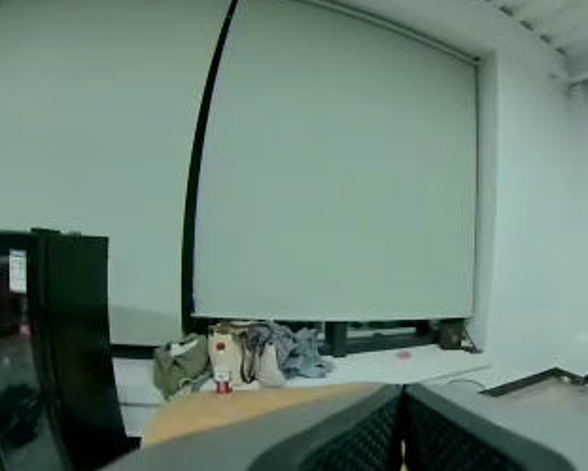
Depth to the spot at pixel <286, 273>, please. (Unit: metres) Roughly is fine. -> 1.6
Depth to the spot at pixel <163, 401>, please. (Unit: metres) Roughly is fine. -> 1.2
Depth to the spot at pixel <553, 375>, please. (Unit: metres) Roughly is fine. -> 1.5
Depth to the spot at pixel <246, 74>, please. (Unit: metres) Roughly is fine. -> 1.5
